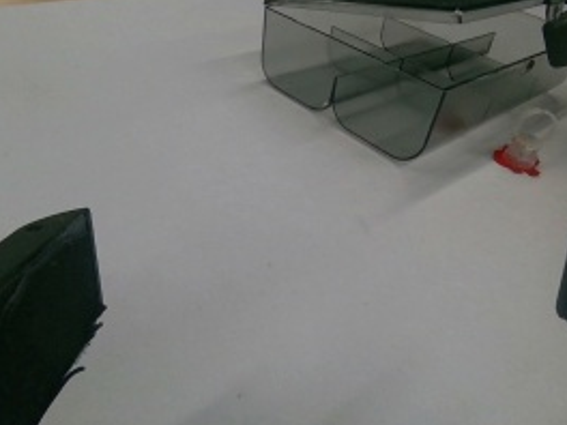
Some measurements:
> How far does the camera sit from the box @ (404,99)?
22.3 centimetres
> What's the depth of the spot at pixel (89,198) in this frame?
19.2 centimetres
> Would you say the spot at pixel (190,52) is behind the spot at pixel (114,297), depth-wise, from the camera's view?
Yes
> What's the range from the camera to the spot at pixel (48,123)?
23.1 centimetres
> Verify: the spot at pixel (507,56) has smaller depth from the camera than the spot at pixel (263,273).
No
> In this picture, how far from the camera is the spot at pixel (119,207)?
19.1 centimetres
